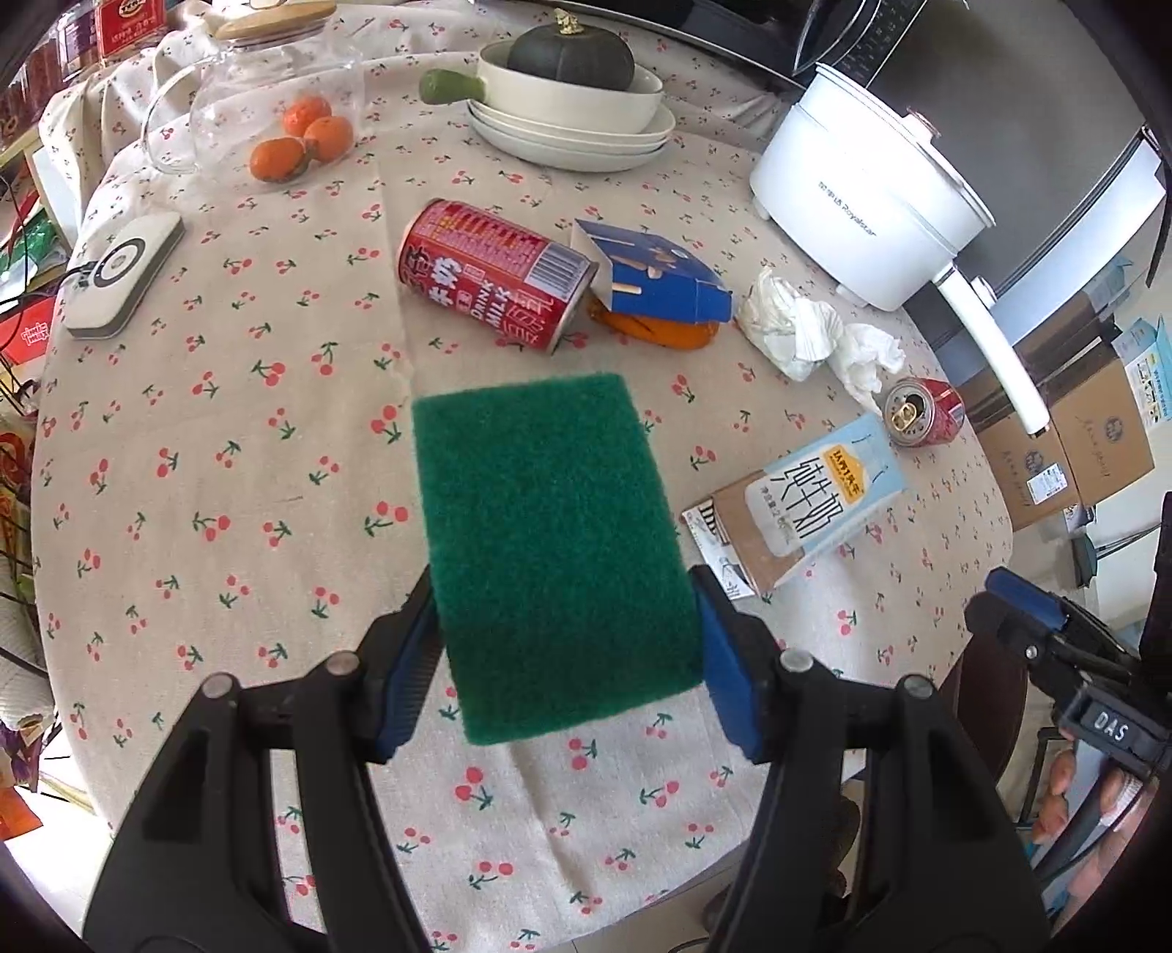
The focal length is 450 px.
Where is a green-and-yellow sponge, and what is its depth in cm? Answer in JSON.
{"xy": [546, 542], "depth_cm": 10.0}
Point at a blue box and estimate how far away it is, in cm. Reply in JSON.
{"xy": [650, 274], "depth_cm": 19.8}
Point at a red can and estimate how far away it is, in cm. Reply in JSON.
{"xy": [499, 274], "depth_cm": 17.7}
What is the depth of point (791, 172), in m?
0.307
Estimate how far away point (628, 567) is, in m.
0.100
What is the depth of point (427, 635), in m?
0.091
